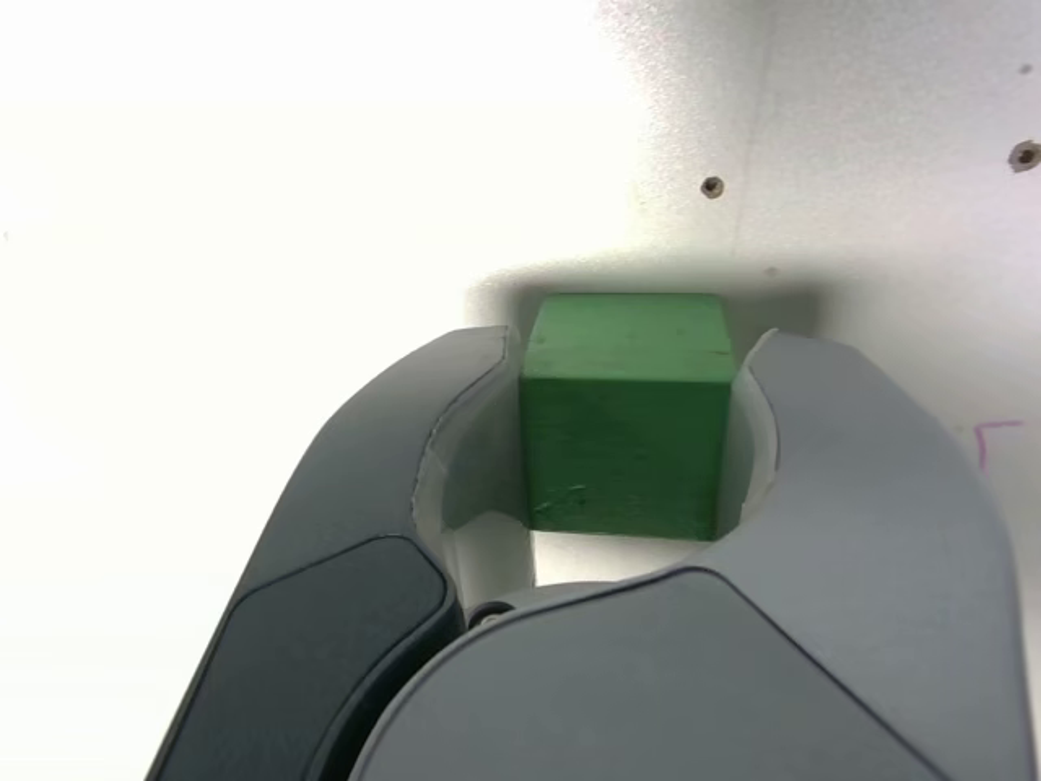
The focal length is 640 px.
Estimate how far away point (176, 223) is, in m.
0.15
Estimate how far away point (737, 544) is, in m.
0.07
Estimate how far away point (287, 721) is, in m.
0.06
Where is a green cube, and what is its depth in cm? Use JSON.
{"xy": [625, 412], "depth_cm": 11.1}
